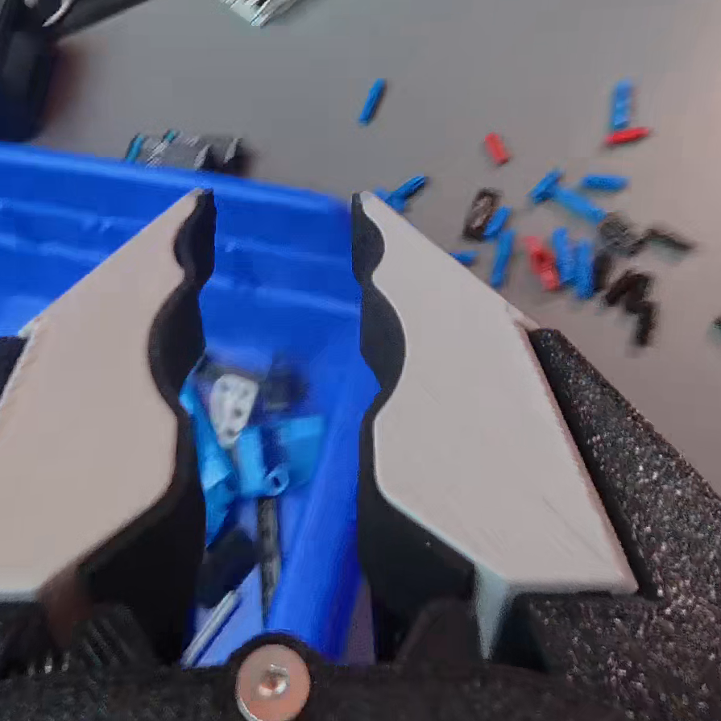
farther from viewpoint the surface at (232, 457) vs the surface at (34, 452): the surface at (232, 457)
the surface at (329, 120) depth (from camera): 29.9cm
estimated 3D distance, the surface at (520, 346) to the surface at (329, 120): 23.6cm
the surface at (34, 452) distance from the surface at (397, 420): 4.4cm
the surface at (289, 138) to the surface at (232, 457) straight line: 15.5cm
